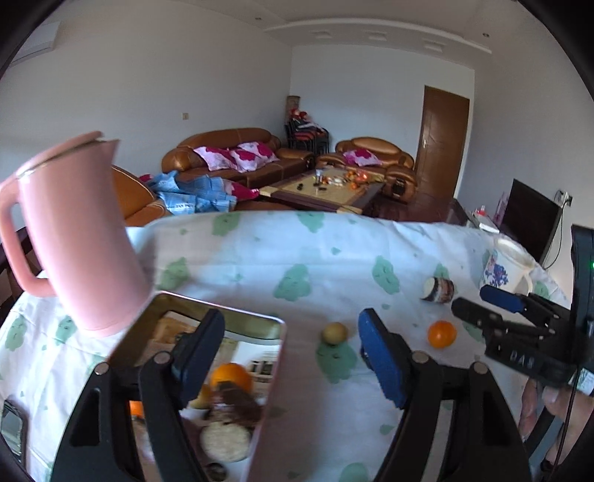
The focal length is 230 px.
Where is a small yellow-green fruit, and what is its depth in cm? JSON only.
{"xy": [335, 333], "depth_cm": 22.6}
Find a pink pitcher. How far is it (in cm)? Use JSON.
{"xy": [112, 293], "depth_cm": 20.2}
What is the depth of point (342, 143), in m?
3.510
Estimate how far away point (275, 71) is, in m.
3.137
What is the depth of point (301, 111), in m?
3.817
